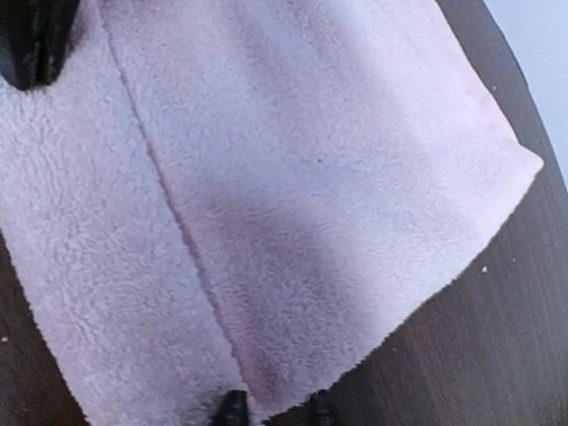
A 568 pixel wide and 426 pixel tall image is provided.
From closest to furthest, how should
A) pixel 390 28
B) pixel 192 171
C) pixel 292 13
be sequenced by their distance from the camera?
pixel 192 171, pixel 292 13, pixel 390 28

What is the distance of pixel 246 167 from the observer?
110mm

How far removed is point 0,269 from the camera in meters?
0.080

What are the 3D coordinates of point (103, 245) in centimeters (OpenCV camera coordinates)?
(-4.0, 0.7, 8.1)

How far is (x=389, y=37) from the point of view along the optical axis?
0.176 m

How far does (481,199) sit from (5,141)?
18.8 cm

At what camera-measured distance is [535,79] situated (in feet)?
1.228

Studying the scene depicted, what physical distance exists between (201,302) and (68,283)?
0.032 m

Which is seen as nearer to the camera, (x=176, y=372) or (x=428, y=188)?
(x=176, y=372)

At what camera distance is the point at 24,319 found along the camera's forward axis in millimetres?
82

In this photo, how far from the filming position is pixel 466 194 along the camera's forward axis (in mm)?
170

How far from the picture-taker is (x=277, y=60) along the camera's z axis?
12.9 centimetres

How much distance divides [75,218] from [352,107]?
0.354 feet

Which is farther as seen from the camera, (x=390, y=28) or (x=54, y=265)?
(x=390, y=28)

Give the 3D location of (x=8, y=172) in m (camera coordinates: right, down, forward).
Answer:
(-0.063, -0.009, 0.074)

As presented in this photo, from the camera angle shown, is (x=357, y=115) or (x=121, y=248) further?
(x=357, y=115)

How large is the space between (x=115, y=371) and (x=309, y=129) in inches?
3.72

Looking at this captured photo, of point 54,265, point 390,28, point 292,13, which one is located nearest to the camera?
point 54,265

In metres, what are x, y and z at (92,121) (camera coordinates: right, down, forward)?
(-0.047, -0.022, 0.086)

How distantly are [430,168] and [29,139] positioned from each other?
154mm

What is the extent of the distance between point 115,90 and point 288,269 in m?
0.068

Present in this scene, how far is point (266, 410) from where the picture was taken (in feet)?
0.321

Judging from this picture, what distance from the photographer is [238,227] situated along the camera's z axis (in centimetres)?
10.4
